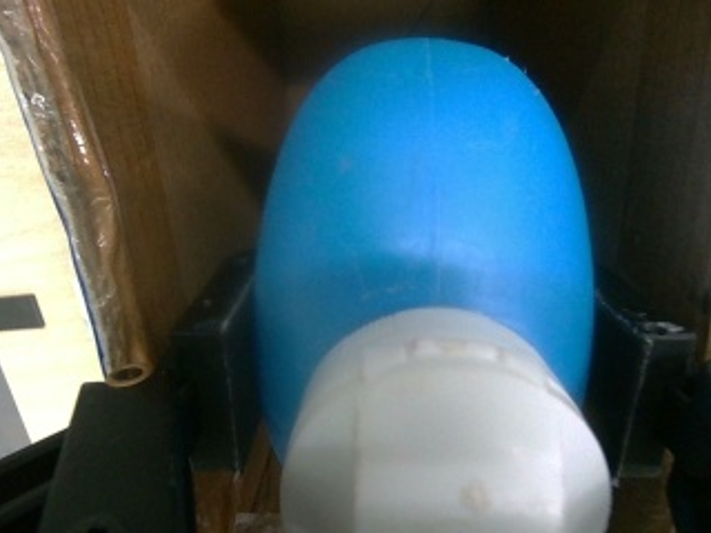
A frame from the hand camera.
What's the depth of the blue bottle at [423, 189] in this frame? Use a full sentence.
The picture puts the blue bottle at [423, 189] at a depth of 6.9 cm.
